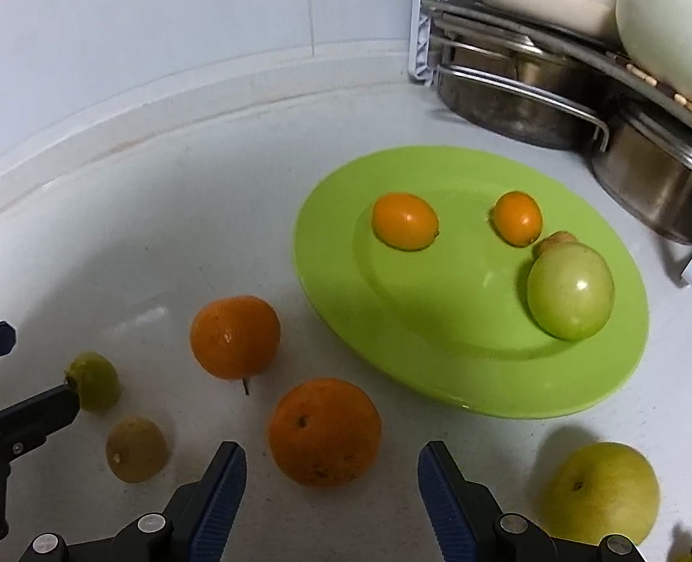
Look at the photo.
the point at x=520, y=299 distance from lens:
199mm.
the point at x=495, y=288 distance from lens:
204mm.
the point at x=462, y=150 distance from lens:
283mm.
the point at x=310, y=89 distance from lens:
415mm.
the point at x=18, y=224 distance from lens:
283mm.
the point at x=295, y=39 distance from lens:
379mm.
